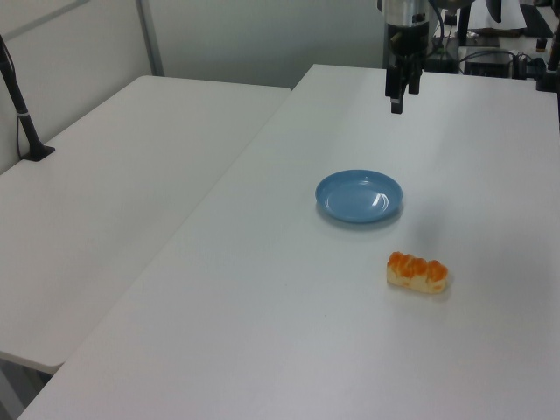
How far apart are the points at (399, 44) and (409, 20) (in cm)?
5.0
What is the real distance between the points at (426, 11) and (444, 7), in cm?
9.7
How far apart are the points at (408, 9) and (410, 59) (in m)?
0.111
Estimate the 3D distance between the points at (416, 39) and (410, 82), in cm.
14.2
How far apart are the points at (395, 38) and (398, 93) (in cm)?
10.0
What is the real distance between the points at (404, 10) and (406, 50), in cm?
7.4
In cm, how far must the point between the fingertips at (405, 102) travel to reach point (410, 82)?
5.0
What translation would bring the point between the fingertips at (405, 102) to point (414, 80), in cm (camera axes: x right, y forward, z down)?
2.1, 1.0, -4.7
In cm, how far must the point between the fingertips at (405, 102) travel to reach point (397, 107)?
5.9
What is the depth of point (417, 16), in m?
0.942
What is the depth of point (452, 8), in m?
0.845
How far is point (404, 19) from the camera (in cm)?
94.9
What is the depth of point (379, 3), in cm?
102.5
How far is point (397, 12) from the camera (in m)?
0.947
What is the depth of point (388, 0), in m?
0.952
